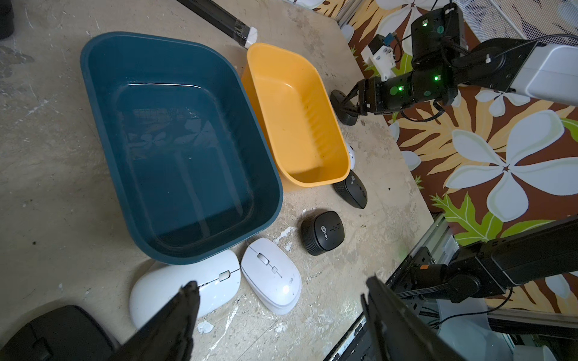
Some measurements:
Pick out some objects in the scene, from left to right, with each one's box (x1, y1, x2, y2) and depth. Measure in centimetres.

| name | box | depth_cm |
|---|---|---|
| blue plastic bin | [80, 32, 283, 264] | 27.0 |
| white computer mouse | [129, 250, 241, 329] | 22.5 |
| white computer mouse | [241, 238, 302, 315] | 25.7 |
| yellow plastic bin | [241, 43, 350, 191] | 42.5 |
| black round object | [301, 211, 345, 255] | 32.2 |
| black computer mouse | [333, 170, 367, 209] | 40.3 |

